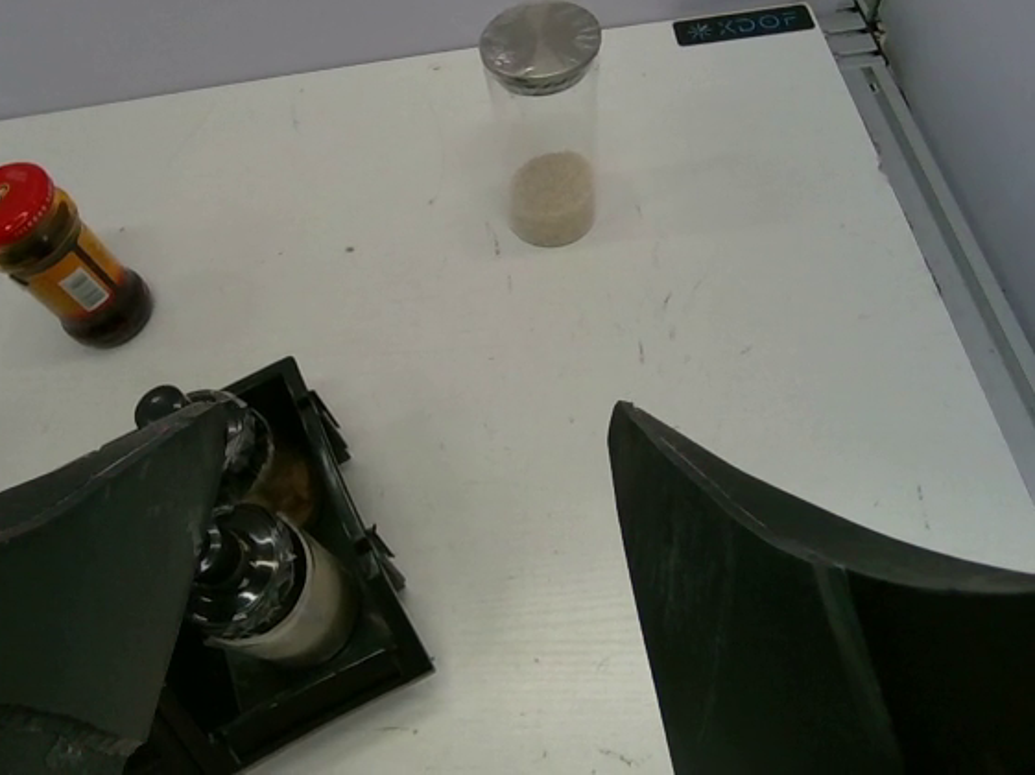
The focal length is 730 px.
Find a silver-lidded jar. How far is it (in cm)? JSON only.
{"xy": [541, 47], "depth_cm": 40.1}
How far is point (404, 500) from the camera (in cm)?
44.0
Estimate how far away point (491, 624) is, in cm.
39.4
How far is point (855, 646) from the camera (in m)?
0.063
